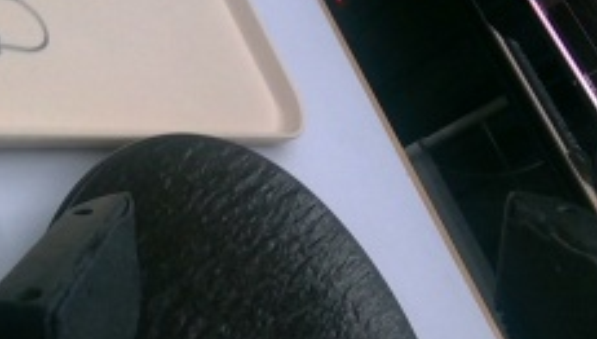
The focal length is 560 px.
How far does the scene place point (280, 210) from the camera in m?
0.237

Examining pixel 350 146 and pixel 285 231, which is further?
pixel 350 146

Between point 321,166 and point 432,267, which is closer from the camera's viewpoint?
point 321,166

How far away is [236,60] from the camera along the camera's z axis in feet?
1.035

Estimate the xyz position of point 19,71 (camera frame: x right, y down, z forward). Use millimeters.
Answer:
(-90, -32, 177)

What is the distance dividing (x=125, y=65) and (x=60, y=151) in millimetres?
60

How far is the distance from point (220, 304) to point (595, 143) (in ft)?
5.195

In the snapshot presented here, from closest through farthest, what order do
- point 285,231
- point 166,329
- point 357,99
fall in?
point 166,329 < point 285,231 < point 357,99

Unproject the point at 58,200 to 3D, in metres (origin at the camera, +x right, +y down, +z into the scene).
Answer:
(-0.075, 0.010, 0.170)

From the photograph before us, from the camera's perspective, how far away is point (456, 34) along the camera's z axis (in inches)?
70.41

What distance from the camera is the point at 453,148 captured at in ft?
5.742

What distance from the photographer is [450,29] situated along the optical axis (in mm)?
1796

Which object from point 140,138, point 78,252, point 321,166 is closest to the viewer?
point 78,252

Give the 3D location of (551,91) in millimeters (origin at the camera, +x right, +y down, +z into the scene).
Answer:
(699, -213, 1605)

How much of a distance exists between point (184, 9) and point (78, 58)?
10.2cm

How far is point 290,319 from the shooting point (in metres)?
0.219

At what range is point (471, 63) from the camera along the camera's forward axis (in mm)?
1758

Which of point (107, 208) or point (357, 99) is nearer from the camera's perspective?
point (107, 208)

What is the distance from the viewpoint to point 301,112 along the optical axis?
321mm

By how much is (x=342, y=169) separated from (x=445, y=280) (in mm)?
134

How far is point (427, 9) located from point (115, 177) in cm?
180.9

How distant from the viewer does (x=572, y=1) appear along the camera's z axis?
5.166 feet

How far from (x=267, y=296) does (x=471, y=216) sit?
1592mm
